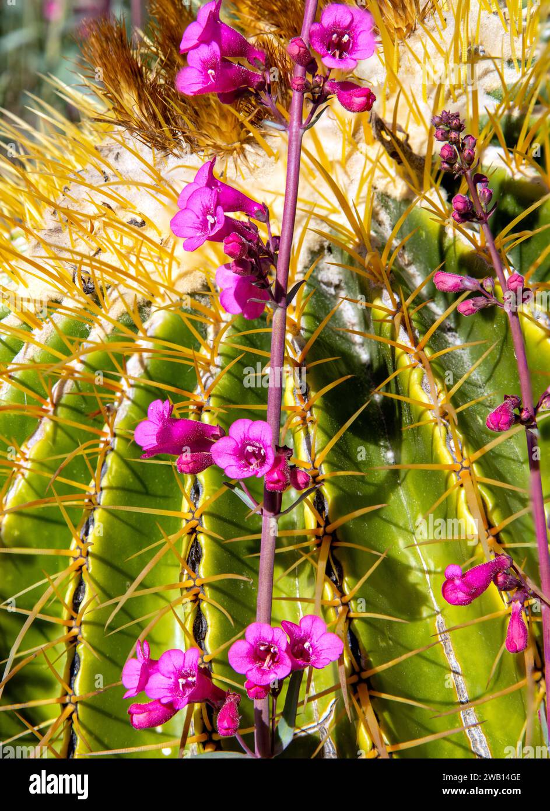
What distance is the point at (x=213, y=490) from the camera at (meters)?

About 0.305 meters.

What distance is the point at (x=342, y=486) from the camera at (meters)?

The point at (x=342, y=486) sits about 0.303 meters away.

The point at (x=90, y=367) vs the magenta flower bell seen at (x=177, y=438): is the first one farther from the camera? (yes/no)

Yes.

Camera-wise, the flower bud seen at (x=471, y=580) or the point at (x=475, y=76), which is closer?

Looks like the flower bud seen at (x=471, y=580).

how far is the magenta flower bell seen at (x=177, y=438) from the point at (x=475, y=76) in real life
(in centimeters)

Best guess: 18.3 centimeters.

